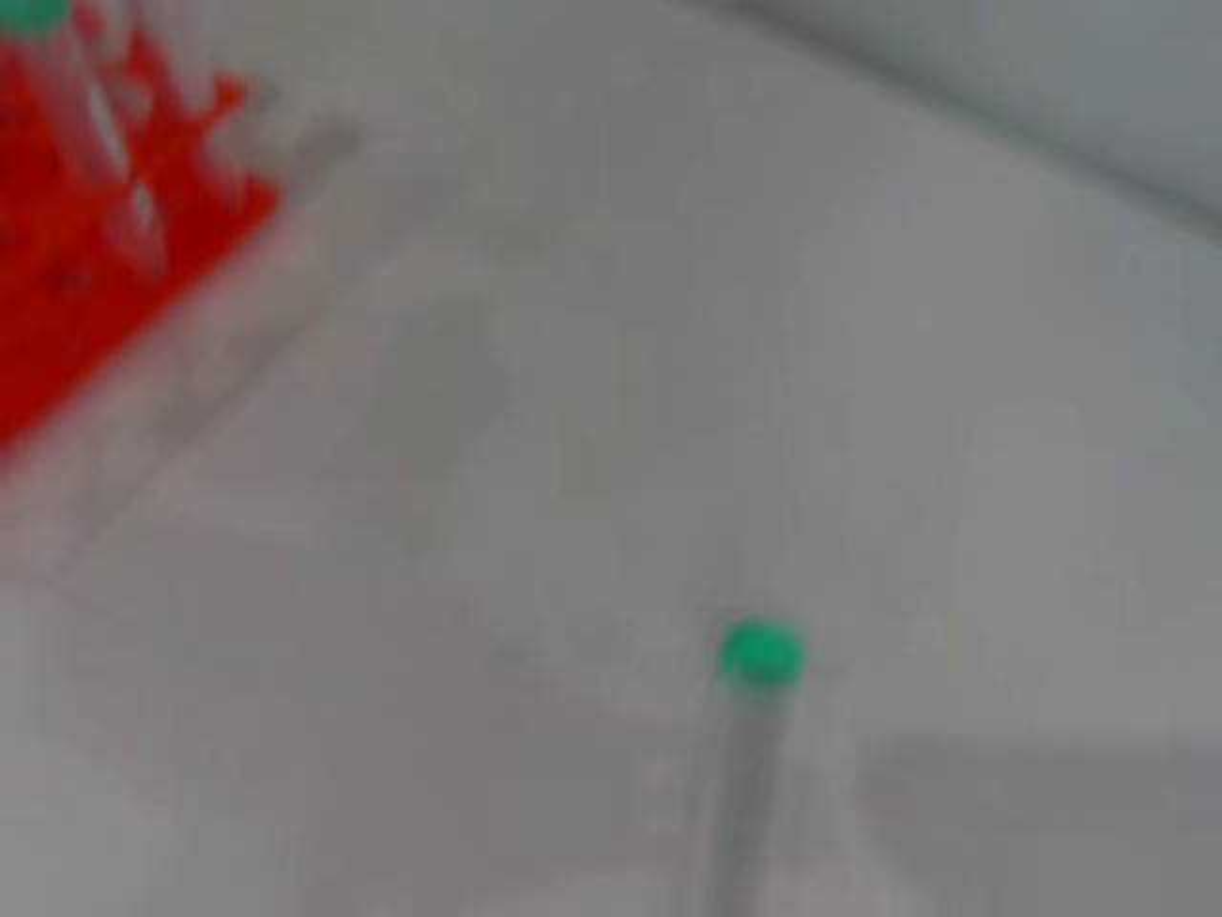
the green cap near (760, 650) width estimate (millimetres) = 24
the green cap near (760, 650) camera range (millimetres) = 333
